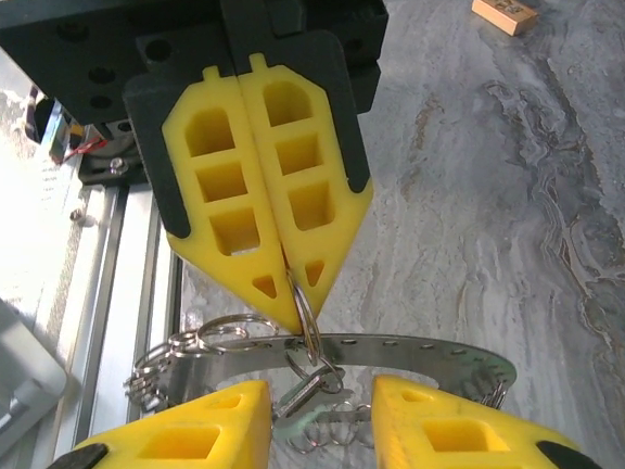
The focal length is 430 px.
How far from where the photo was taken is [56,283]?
0.970 feet

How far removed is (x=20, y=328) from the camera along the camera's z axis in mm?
265

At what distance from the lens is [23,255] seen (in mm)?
311

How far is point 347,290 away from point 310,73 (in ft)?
0.63

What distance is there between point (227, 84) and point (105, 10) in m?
0.03

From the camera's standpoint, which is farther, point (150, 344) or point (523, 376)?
point (150, 344)

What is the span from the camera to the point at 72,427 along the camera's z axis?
9.57 inches

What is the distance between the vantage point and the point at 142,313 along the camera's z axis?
281 millimetres

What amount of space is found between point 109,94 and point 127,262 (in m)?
0.20

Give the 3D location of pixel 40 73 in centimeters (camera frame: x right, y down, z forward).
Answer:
(-6.9, -4.1, 10.8)

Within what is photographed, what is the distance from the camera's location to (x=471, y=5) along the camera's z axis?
45.2 cm

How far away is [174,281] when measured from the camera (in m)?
0.29

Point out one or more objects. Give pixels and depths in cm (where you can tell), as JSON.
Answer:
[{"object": "tan block", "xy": [506, 10], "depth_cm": 41.9}, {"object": "keyring", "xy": [424, 357]}]

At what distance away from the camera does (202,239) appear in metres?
0.10

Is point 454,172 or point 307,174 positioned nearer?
point 307,174

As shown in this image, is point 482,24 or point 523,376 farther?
point 482,24

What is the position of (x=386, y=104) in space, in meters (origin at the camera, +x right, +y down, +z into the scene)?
(0.066, -0.115, 0.375)

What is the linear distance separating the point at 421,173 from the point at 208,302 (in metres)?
0.18
